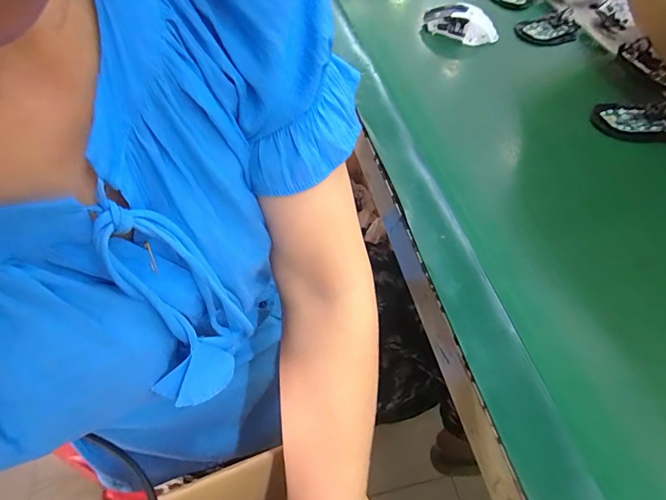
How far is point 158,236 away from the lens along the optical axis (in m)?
0.207

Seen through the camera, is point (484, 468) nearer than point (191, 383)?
No

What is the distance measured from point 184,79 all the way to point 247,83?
0.107ft

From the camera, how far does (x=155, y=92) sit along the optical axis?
6.76 inches

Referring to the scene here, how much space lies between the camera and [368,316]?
0.925ft

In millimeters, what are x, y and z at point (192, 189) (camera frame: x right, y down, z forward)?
(-74, -32, 208)

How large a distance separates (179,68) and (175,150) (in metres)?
0.039

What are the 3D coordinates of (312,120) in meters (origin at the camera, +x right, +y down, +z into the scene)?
(-0.013, -0.077, 0.233)

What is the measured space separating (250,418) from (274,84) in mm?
334

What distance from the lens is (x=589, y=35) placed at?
655 mm

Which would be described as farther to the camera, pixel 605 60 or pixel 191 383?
pixel 605 60

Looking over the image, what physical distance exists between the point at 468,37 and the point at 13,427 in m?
0.685

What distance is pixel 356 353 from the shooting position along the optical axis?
0.277 m

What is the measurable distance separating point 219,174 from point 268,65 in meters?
0.062

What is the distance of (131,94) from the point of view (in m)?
0.167

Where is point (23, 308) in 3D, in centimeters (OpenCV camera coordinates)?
(-12.4, 2.3, 15.7)

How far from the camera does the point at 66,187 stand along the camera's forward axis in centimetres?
16.3

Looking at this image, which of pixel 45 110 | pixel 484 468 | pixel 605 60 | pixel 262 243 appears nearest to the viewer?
pixel 45 110

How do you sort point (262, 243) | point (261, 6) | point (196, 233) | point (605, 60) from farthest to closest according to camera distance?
point (605, 60), point (262, 243), point (196, 233), point (261, 6)

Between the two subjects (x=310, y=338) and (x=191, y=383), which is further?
(x=310, y=338)

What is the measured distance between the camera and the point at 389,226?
430 mm

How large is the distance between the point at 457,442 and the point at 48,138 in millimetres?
860

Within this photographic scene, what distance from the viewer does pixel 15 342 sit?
15.9 centimetres
